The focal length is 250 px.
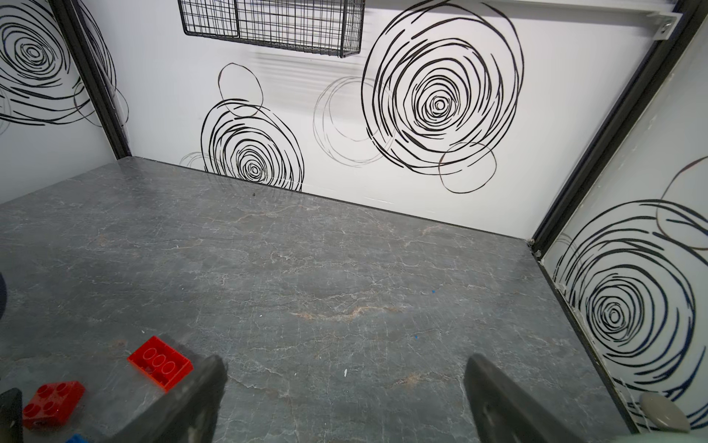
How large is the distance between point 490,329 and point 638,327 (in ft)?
0.686

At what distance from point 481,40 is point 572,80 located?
0.180 meters

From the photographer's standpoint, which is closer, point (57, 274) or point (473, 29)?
point (57, 274)

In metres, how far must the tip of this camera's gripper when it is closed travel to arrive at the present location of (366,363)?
0.262

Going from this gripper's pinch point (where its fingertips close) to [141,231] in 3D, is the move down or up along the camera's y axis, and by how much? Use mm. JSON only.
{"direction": "up", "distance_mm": 31}

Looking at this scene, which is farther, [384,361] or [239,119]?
[239,119]

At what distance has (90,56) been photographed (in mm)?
646

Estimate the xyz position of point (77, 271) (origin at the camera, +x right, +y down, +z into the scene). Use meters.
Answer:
(-0.435, 0.076, 0.398)

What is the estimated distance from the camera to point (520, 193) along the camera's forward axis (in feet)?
1.863

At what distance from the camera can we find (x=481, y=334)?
14.73 inches

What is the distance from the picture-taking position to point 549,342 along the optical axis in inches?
14.70

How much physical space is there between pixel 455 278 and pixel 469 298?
1.70 inches

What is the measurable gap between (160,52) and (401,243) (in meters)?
0.739

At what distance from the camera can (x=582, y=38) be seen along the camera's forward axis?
0.424 m

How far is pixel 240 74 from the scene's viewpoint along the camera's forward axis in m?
0.600

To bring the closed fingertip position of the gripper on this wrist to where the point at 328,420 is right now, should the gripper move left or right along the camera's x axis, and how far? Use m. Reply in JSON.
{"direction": "left", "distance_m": 0.022}

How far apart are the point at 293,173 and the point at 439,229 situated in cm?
40.7

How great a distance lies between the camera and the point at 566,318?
0.408 metres

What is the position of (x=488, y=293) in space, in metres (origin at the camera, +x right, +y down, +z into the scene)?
(0.251, 0.120, 0.439)

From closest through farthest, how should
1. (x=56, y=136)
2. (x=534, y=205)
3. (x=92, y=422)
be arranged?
(x=92, y=422), (x=534, y=205), (x=56, y=136)

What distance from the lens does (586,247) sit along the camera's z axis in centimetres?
48.3

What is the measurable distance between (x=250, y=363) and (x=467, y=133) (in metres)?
0.565

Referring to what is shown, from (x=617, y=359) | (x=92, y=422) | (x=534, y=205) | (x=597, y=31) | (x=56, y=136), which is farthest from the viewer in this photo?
(x=56, y=136)

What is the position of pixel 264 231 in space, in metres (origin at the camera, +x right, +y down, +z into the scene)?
(-0.174, 0.021, 0.519)

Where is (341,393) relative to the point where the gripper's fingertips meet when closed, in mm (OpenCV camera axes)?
(-7, 141, 199)

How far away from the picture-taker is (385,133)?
1.912 ft
